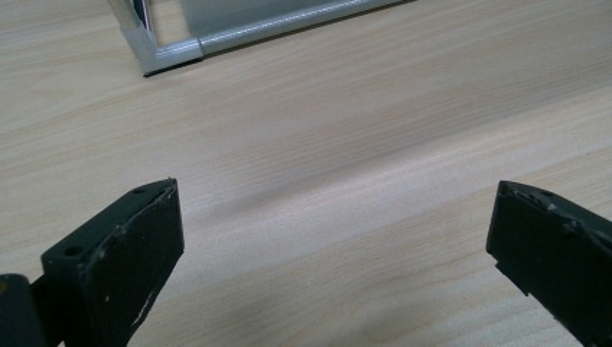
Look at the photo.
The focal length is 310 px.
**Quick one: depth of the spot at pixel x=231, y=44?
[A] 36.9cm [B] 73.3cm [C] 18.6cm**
C

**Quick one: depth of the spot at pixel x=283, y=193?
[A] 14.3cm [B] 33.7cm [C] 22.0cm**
A

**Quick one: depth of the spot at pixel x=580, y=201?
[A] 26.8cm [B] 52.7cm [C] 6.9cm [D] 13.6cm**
D

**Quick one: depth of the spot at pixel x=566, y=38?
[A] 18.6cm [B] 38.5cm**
A

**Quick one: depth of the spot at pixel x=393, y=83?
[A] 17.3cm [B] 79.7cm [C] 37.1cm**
A

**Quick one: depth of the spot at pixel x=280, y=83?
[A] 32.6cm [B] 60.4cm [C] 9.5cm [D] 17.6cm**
D

